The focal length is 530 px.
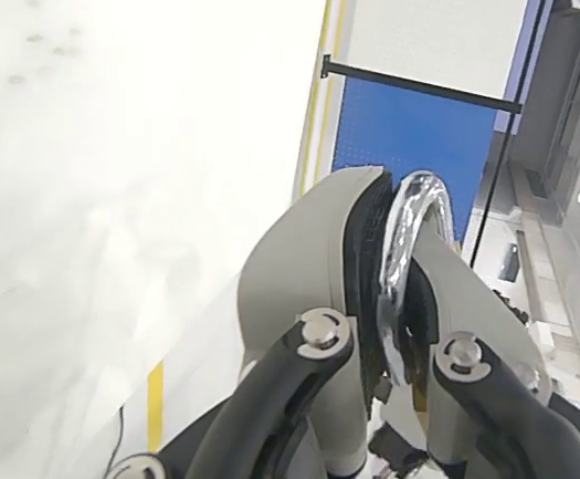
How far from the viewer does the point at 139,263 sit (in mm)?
393

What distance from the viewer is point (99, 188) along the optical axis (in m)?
0.32

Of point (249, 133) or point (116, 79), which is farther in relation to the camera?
point (249, 133)

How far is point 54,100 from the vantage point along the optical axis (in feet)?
0.85

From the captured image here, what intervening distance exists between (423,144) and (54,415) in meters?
3.07

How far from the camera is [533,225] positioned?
10289 mm

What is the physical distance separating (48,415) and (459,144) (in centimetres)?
307.8

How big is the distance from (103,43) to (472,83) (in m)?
3.01

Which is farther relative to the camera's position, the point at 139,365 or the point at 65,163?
the point at 139,365

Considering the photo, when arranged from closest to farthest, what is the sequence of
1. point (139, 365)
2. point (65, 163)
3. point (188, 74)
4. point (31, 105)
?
point (31, 105) < point (65, 163) < point (188, 74) < point (139, 365)

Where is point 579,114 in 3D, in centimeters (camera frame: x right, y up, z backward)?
(648.7, 284.6, -1084.2)

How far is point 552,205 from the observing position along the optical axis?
10.91m

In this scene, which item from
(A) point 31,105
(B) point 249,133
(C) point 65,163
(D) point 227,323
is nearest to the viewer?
(A) point 31,105

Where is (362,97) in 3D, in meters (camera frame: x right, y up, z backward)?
(0.441, 0.872, -3.214)

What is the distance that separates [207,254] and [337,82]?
3.01 meters

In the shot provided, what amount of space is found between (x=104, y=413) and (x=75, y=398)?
5.3cm

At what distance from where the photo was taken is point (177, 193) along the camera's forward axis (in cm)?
40.9

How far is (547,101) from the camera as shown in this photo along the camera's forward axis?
10974 millimetres

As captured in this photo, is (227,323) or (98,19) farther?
(227,323)

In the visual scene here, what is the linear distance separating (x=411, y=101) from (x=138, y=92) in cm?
300.2

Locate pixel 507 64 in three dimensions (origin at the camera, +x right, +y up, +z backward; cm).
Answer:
(123.3, 101.0, -282.8)

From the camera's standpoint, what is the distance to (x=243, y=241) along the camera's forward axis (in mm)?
603

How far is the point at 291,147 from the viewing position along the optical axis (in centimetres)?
67.7
